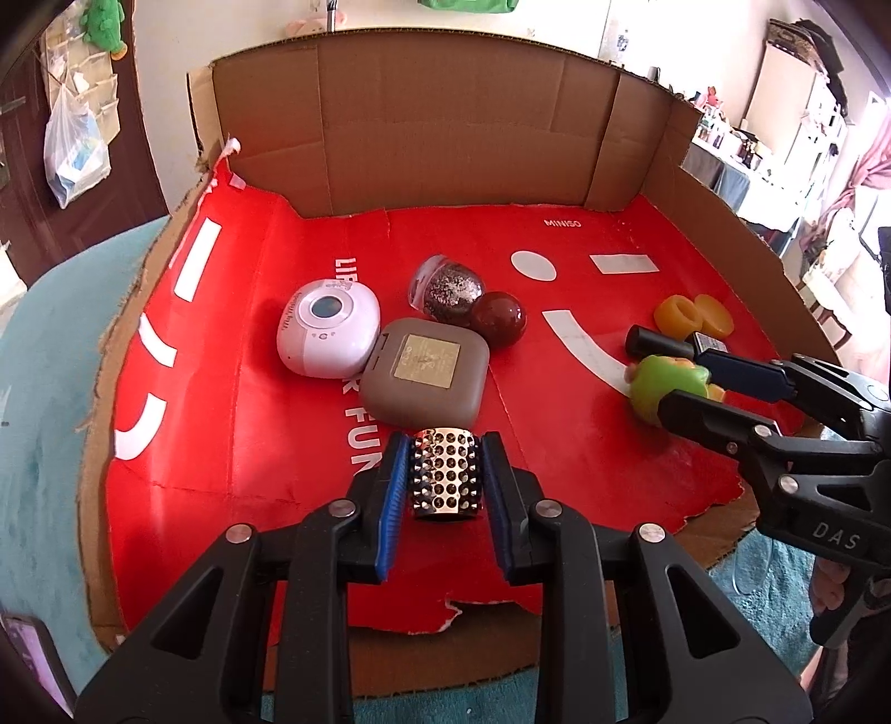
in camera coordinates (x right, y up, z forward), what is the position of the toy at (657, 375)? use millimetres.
(97, -9, 133)
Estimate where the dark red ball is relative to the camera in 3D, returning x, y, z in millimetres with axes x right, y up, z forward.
(24, 18, 152)
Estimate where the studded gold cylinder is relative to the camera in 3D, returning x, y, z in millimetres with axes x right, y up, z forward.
(1, -41, 104)
